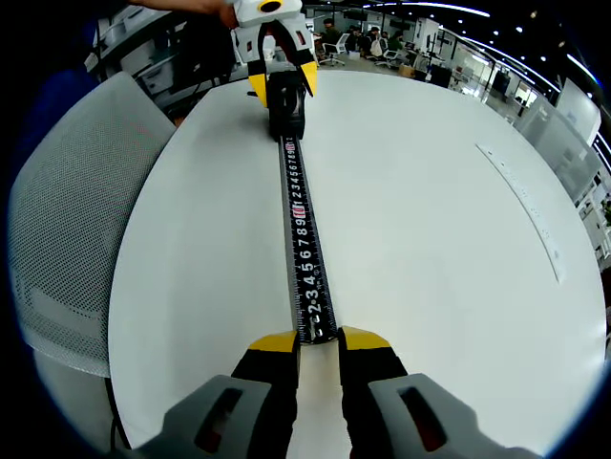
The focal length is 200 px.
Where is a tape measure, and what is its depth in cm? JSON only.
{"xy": [315, 316], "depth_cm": 11.5}
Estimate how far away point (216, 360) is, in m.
0.12
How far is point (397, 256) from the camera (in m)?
0.16
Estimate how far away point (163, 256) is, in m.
0.16
